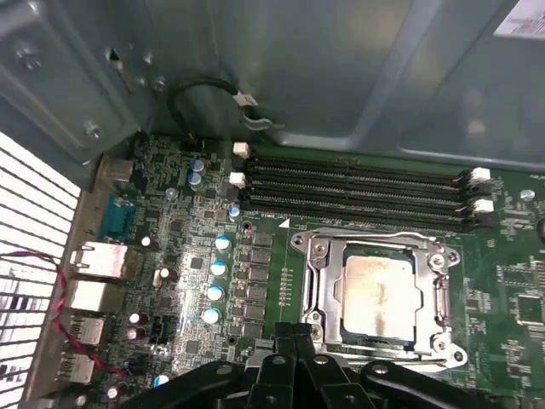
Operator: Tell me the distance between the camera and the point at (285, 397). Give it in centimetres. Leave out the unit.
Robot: 9
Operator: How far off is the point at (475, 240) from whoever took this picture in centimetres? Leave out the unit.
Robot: 21
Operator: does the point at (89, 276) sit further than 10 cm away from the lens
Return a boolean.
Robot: True
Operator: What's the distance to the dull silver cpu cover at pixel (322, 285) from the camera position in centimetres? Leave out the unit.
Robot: 19
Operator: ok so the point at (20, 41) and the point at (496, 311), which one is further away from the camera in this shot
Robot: point at (496, 311)
